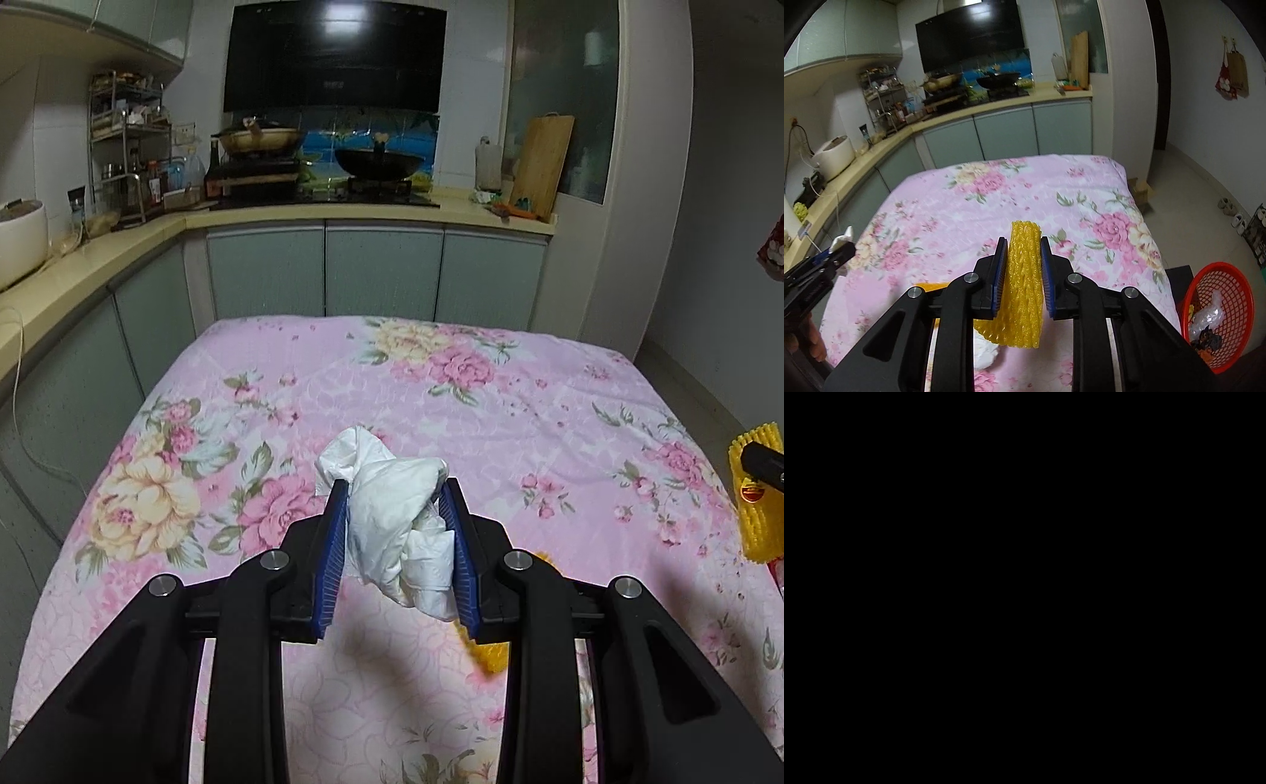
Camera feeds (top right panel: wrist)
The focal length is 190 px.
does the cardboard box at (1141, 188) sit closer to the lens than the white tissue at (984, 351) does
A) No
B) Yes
A)
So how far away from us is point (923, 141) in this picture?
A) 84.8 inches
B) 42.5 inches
B)
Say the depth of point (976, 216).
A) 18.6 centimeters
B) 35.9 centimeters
B)
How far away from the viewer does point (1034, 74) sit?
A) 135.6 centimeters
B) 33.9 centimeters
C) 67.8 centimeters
A)
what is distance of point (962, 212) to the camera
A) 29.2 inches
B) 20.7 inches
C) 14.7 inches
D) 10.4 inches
C)
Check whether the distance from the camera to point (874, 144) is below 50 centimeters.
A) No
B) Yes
A)
